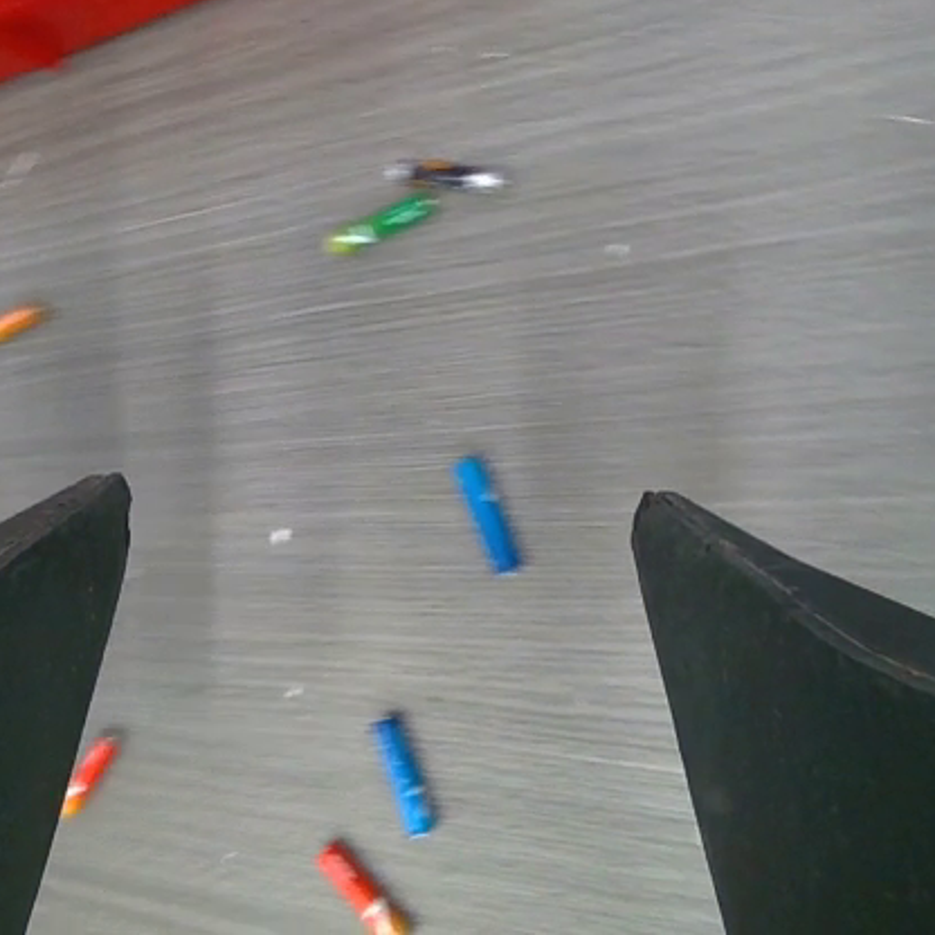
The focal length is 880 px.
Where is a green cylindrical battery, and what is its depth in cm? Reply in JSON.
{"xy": [419, 205], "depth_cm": 33.2}
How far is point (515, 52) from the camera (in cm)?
32.7
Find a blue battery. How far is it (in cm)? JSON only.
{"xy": [473, 475], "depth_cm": 31.5}
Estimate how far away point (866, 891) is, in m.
0.078
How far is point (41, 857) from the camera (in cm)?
11.6
